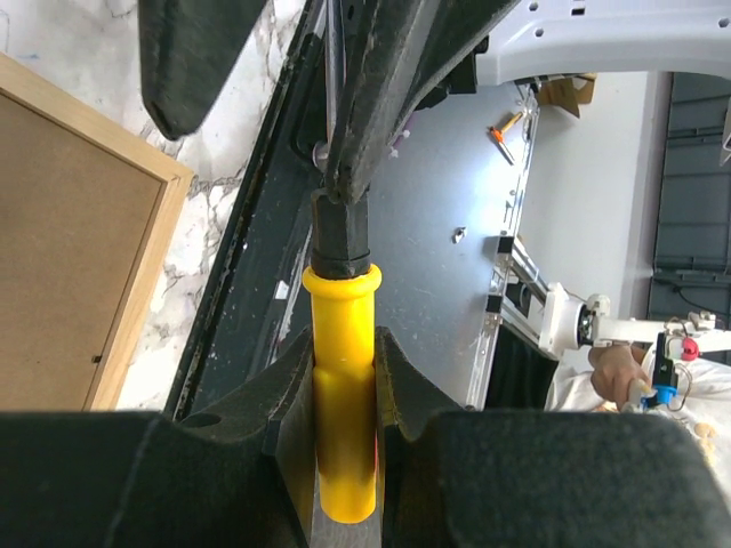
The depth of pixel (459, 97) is 25.1 in.
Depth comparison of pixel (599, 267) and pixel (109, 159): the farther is pixel (599, 267).
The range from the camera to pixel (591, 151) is 96.7 in.
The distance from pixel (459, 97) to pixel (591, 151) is 85.4 in.
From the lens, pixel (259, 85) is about 14.1 in away.
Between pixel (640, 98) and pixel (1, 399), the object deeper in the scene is pixel (640, 98).
